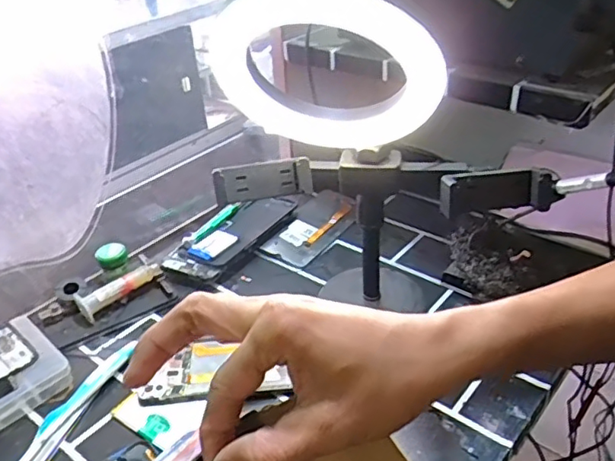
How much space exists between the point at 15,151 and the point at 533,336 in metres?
0.467

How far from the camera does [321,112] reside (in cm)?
44.4

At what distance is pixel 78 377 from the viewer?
0.528 metres

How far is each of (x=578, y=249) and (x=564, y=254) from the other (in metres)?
0.024

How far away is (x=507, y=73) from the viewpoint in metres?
0.508

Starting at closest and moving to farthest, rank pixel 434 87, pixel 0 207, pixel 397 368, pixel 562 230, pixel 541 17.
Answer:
pixel 397 368 → pixel 434 87 → pixel 541 17 → pixel 0 207 → pixel 562 230

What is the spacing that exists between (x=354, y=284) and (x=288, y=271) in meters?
0.095

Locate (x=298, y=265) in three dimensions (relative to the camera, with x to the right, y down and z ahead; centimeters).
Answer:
(-1.0, 3.9, 63.7)

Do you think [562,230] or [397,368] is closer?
[397,368]

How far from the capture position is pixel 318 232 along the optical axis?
684 millimetres

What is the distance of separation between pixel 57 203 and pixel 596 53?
54.5 cm

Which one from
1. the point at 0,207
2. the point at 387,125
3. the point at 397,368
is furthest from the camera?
the point at 0,207

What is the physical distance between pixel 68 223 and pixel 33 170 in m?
0.068

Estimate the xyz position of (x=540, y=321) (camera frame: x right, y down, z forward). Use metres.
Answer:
(0.108, 0.042, 0.269)

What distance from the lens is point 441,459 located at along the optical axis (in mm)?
431

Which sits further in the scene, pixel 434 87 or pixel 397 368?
pixel 434 87

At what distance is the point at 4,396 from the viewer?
48.6 centimetres

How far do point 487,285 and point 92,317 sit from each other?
385 mm

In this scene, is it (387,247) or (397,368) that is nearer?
(397,368)

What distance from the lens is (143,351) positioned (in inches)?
11.12

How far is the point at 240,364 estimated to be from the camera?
257mm

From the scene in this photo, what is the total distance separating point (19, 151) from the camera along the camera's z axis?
529mm

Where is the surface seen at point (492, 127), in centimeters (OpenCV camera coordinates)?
(21.0, -11.7, 65.6)
